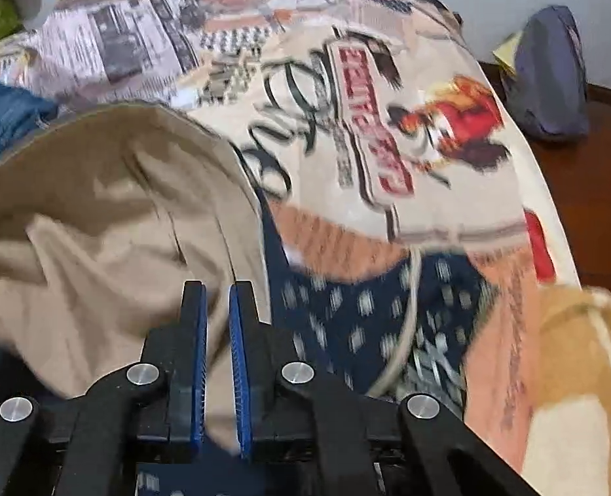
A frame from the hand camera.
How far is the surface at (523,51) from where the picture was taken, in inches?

About 44.3 inches.

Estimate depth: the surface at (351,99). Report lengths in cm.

47.0 centimeters from the camera.

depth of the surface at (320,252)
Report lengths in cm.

Maybe 32.3 centimeters.

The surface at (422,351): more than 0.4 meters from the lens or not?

nope

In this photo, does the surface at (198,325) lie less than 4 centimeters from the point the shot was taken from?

nope

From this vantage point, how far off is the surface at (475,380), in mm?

It's about 265 millimeters away.

